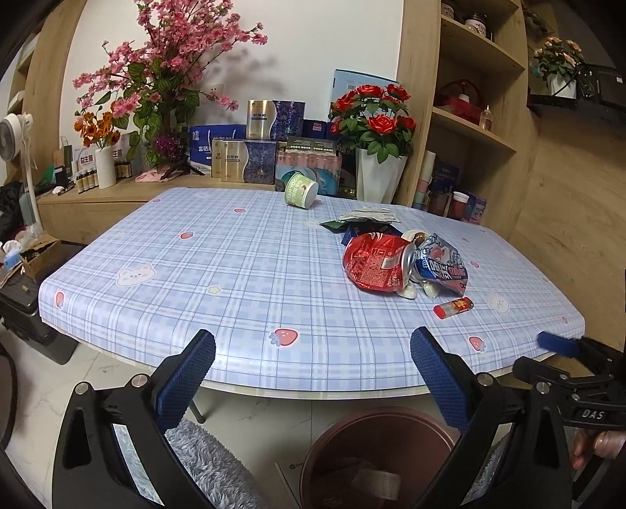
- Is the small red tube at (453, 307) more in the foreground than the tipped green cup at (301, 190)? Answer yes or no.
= Yes.
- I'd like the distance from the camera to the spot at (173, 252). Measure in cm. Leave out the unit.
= 35.7
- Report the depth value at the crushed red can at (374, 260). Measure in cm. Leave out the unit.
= 33.0
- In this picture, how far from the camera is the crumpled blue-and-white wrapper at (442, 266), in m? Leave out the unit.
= 0.344
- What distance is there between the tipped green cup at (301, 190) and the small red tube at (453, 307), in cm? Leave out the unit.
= 41.1
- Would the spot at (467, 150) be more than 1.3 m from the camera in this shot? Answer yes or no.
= No.
